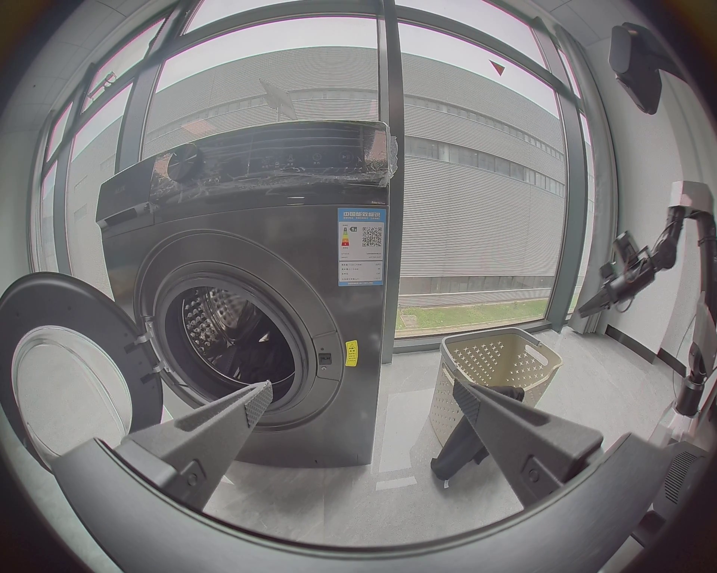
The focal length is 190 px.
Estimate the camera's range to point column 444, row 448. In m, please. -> 0.412 m or so.
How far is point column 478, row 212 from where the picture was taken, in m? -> 0.872 m, roughly.
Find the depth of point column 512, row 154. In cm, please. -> Depth: 79.1 cm.
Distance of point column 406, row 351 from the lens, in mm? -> Depth: 1049 mm.
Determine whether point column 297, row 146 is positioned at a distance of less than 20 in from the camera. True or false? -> true
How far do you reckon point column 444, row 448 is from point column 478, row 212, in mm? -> It comes to 1031 mm.
